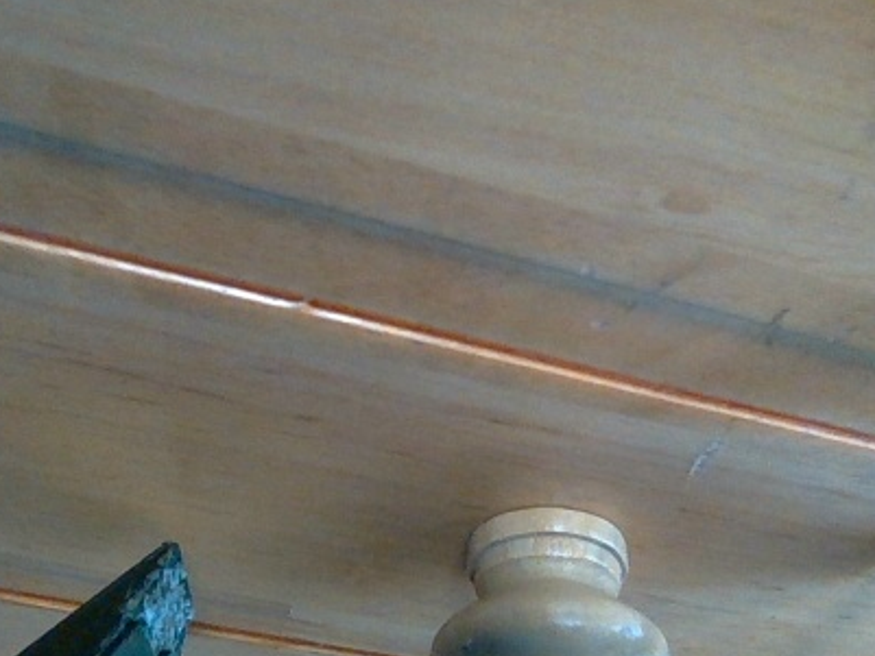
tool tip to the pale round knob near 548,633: 16mm
